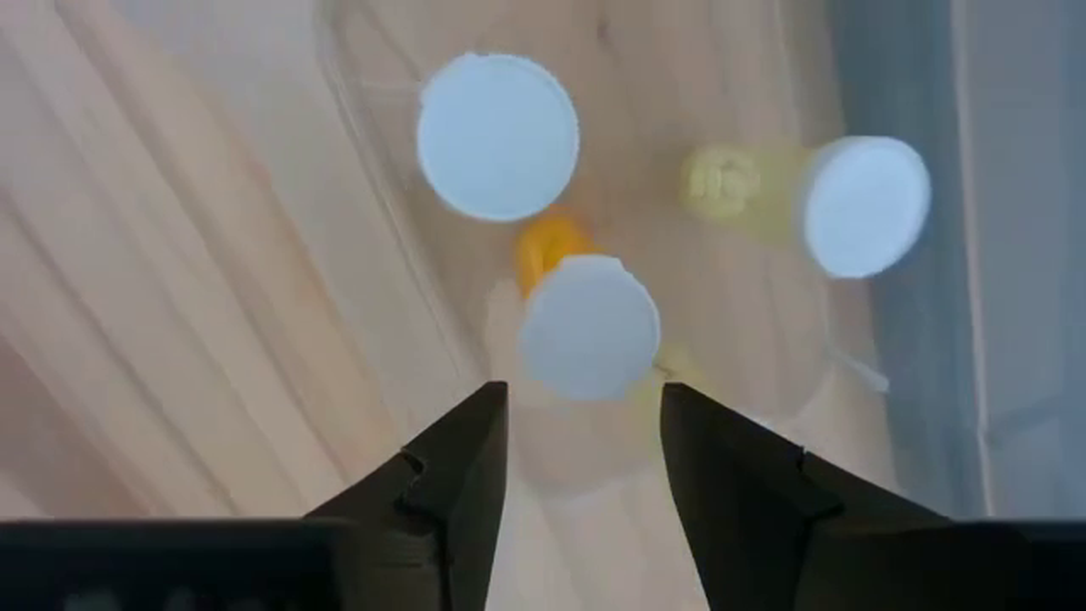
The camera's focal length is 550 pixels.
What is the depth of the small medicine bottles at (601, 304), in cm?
10.3
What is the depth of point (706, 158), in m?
0.16
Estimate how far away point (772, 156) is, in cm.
16.5
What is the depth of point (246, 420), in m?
0.17
